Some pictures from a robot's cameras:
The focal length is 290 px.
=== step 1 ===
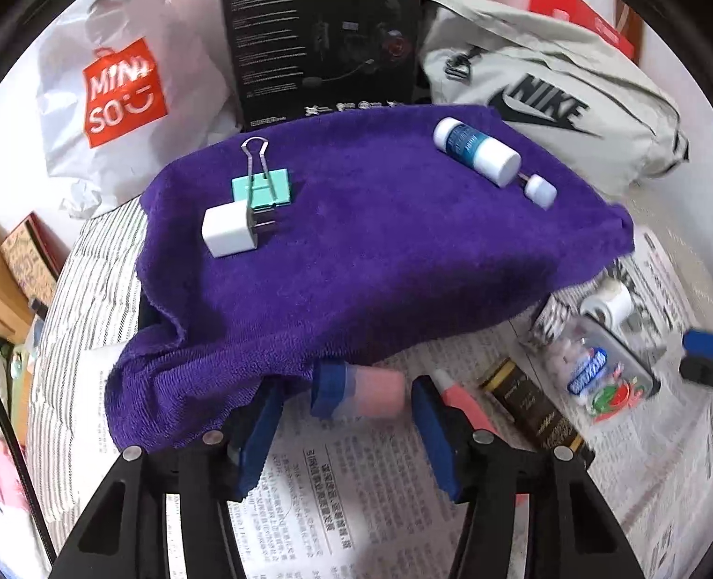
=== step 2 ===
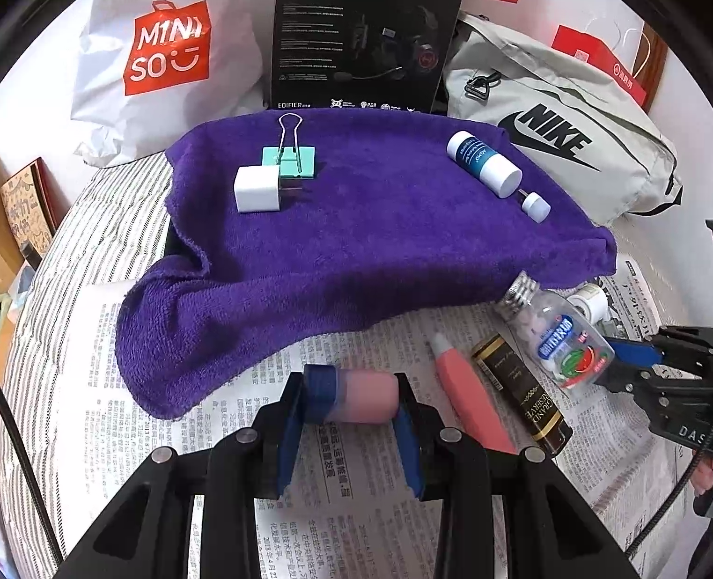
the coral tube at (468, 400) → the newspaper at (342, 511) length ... 3.0 inches
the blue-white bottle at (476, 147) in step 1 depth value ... 8.1 inches
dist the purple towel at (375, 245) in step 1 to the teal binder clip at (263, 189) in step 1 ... 3.7 inches
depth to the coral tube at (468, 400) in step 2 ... 4.7 inches
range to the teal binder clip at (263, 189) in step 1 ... 7.5 inches
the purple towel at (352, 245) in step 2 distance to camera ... 6.8 inches
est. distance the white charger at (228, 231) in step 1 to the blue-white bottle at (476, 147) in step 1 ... 7.9 inches
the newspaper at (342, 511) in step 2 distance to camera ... 3.6 inches
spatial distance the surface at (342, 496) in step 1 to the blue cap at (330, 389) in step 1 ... 2.1 inches
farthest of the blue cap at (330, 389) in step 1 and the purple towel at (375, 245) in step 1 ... The purple towel
